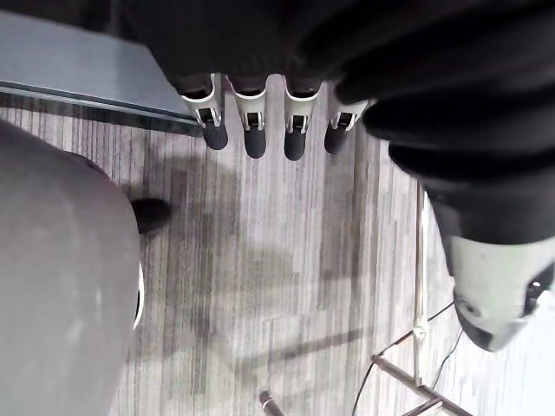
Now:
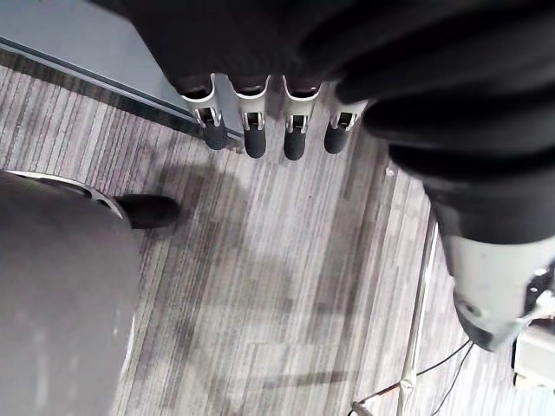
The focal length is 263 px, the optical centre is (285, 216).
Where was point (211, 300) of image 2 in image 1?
[219, 288]
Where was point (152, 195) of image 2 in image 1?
[139, 199]
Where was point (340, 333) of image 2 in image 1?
[349, 294]
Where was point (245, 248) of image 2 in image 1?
[243, 233]
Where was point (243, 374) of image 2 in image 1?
[264, 349]
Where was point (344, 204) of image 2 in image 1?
[333, 169]
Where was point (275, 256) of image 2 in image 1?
[274, 235]
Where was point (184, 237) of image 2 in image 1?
[180, 234]
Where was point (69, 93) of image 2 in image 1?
[31, 113]
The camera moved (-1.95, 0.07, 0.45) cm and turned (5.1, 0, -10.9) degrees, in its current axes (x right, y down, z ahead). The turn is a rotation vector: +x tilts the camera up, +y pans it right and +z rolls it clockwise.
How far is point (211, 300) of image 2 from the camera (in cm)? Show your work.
Same point in image 1: (219, 288)
Lens distortion: small
With the camera's turn undone = (219, 288) rotated by (-5.1, 0, 10.9) degrees = (202, 299)
Disparity in x = 202 − 211 = -9 px, too small to triangulate
Depth ≈ 62.4 cm
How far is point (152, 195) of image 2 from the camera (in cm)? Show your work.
Same point in image 1: (139, 199)
Lens distortion: small
With the camera's turn undone = (139, 199) rotated by (-5.1, 0, 10.9) degrees = (144, 195)
Disparity in x = 144 − 152 = -8 px, too small to triangulate
Depth ≈ 55.8 cm
